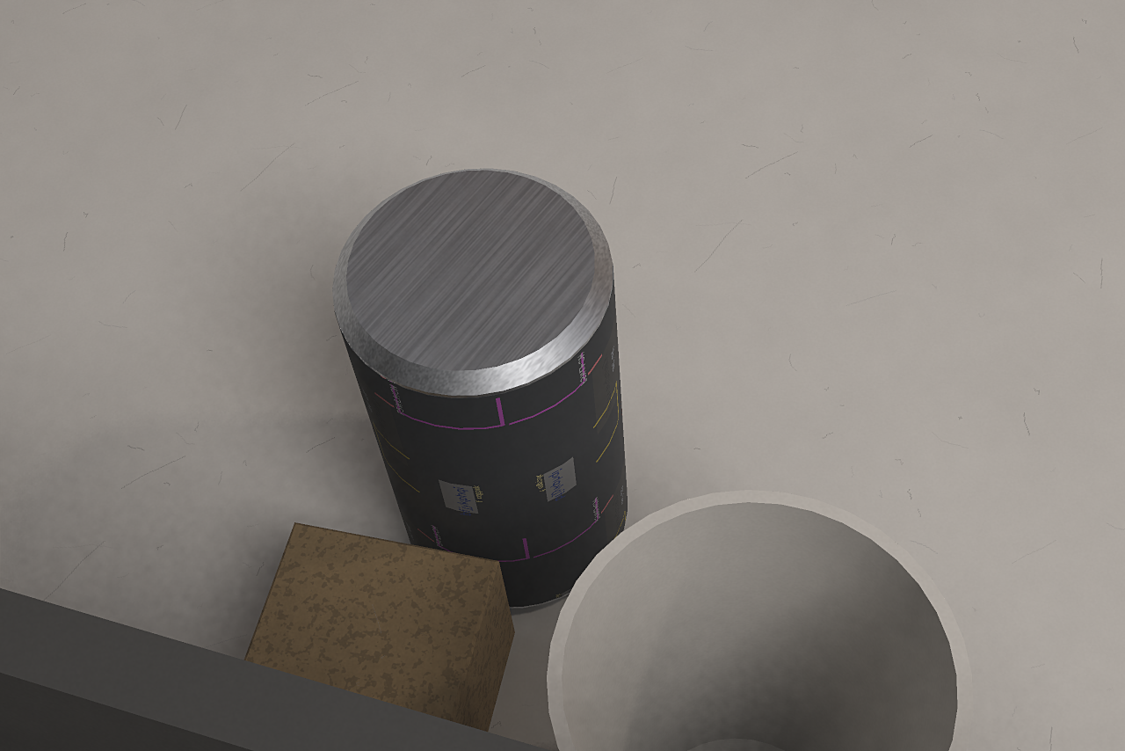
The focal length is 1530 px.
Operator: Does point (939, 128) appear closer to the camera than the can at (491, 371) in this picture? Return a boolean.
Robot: False
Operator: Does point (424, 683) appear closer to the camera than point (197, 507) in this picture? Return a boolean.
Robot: True
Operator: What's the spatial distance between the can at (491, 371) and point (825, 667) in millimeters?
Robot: 109 millimetres.
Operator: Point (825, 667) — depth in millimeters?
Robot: 365 millimetres.
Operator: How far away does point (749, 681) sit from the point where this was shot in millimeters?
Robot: 385 millimetres.
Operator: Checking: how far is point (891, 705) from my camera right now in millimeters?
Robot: 343 millimetres.
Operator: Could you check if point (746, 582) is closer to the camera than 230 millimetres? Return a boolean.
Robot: False
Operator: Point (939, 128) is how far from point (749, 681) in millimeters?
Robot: 231 millimetres.
